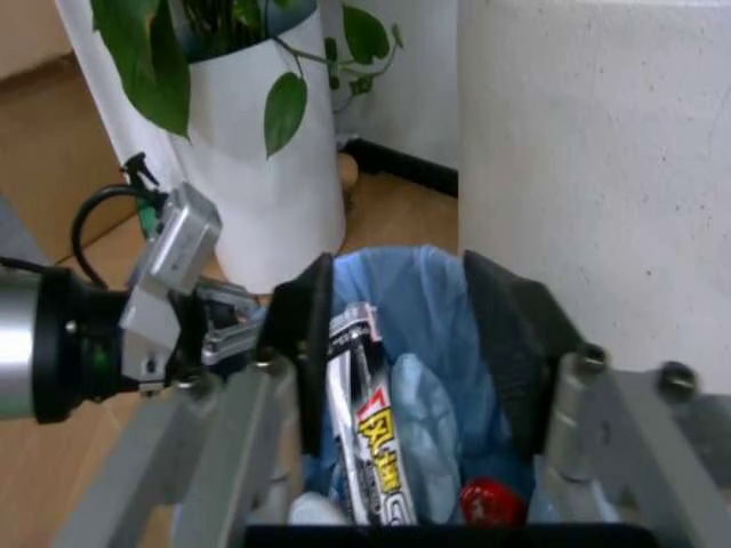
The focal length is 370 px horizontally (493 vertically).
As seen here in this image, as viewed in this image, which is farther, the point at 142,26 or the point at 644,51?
the point at 142,26

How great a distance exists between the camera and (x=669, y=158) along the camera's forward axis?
0.650 feet

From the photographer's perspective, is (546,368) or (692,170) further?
(692,170)

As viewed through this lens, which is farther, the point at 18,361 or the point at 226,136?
the point at 226,136

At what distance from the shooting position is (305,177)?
797mm

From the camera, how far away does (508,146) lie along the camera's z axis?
0.28 metres

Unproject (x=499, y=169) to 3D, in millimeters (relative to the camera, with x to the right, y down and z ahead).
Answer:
(112, -66, 297)

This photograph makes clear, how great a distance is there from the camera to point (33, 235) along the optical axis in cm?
105.6

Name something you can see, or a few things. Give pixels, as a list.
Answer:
- trash bin [428, 309]

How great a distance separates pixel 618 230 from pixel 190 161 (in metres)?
0.75

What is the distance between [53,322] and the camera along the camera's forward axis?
260mm

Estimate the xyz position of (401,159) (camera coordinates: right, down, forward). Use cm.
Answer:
(11.9, -26.4, 109.4)

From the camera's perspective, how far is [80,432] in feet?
2.50

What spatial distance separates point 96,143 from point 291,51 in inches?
31.21

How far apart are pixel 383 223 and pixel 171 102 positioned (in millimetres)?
572

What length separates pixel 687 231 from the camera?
21.0 cm

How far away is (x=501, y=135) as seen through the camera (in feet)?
0.93

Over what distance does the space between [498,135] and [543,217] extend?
0.06 metres
